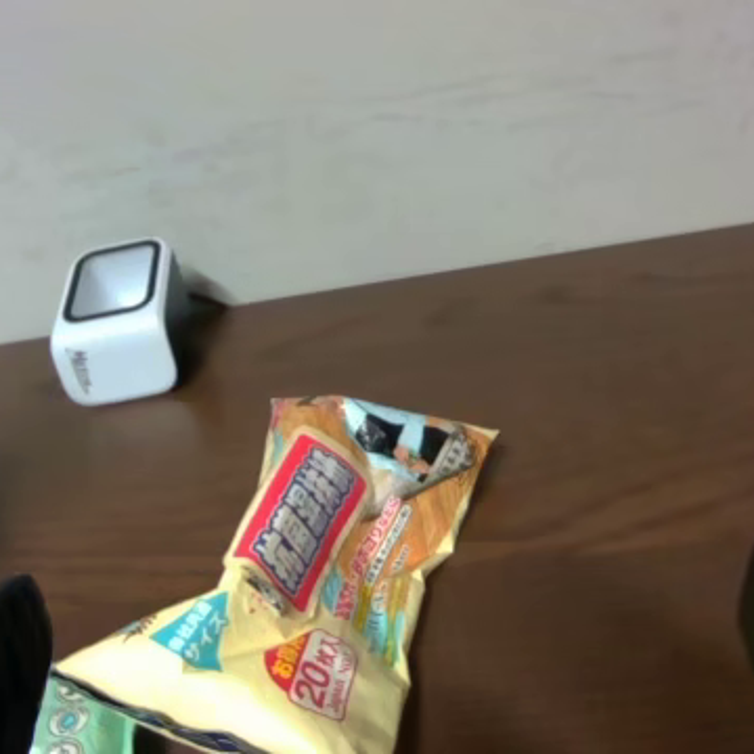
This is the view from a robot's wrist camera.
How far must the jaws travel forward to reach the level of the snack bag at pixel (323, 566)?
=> 15.6 centimeters
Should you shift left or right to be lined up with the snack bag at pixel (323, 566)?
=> left
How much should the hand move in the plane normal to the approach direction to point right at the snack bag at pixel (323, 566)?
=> left: 2.4 centimeters; down: 12.2 centimeters
